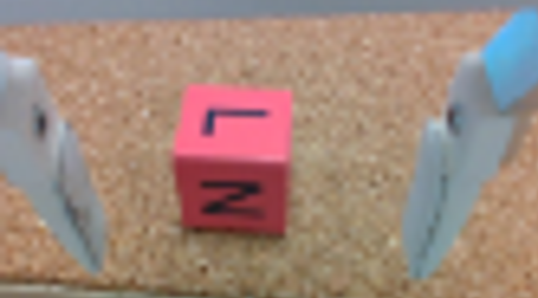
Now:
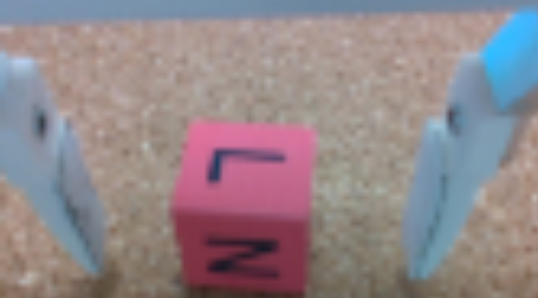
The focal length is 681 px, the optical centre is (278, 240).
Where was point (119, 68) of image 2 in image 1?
[118, 46]
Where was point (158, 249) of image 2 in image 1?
[158, 197]
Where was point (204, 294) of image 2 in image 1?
[198, 234]
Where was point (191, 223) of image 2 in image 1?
[189, 167]
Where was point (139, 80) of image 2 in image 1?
[136, 57]
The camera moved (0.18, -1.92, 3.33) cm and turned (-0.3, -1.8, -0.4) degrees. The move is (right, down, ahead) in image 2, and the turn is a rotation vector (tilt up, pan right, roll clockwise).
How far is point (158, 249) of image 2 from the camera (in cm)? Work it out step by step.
In image 1: (158, 197)
Lens distortion: small
Without the rotation = (158, 197) rotated by (0.3, 1.8, 0.4) degrees = (180, 193)
Disparity in y = 193 − 249 = -56 px
Pixels from centre = 193 − 240 = -47 px
Depth = (focal length × move down − pixels from centre × move ahead) ÷ disparity = (681 × (-1.92) − (-47) × 3.33) ÷ (-56) = (-1307.52 − (-156.51)) ÷ (-56) = -1151.01 ÷ (-56) = 20.6 cm
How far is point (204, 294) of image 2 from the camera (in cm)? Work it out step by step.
In image 1: (198, 234)
Lens distortion: small
Without the rotation = (198, 234) rotated by (0.3, 1.8, 0.4) degrees = (220, 230)
Disparity in y = 230 − 294 = -64 px
Pixels from centre = 230 − 240 = -10 px
Depth = (focal length × move down − pixels from centre × move ahead) ÷ disparity = (681 × (-1.92) − (-10) × 3.33) ÷ (-64) = (-1307.52 − (-33.3)) ÷ (-64) = -1274.22 ÷ (-64) = 19.9 cm
